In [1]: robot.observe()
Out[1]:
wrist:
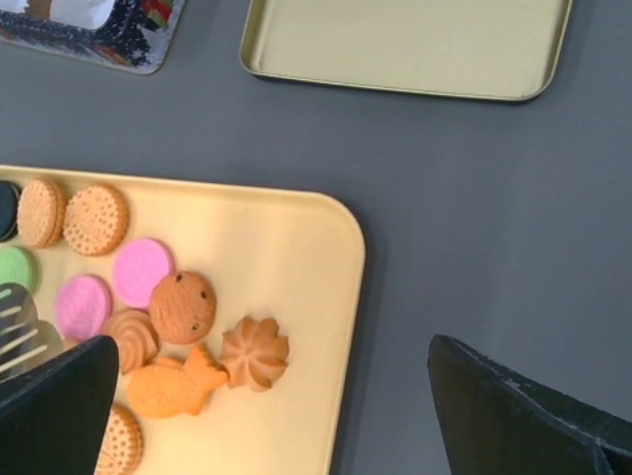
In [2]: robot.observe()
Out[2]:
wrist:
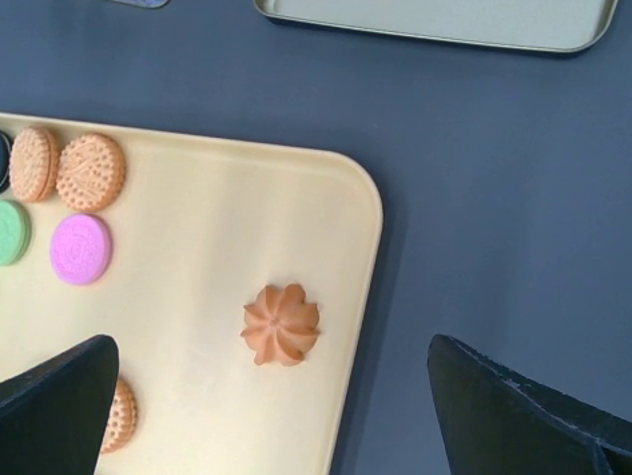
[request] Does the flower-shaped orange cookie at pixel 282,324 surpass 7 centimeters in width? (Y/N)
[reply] N
